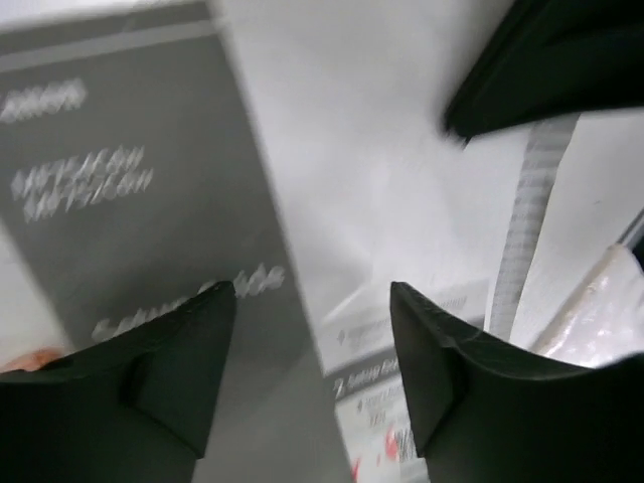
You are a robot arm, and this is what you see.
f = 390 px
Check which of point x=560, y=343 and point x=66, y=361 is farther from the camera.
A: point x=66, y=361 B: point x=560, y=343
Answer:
B
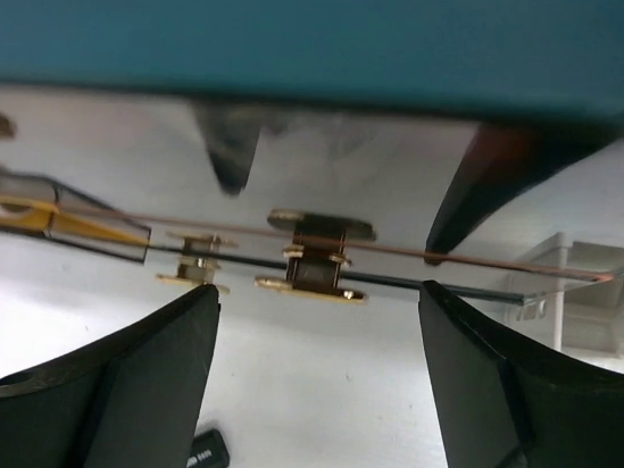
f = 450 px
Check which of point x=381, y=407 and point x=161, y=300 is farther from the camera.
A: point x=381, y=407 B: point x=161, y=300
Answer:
B
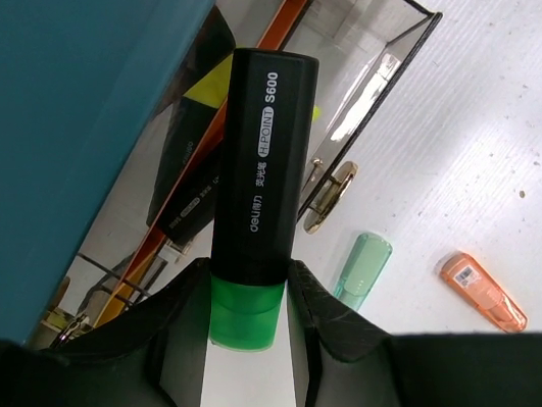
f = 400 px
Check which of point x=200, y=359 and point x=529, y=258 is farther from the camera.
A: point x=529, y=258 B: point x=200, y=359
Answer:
A
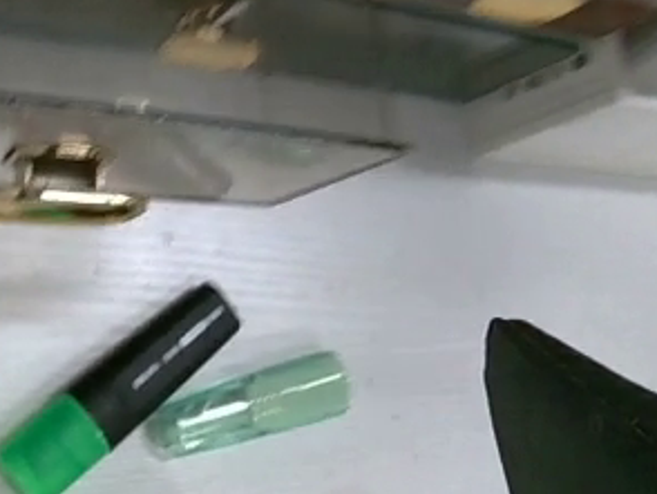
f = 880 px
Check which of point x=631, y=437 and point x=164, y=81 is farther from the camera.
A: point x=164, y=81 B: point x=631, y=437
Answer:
A
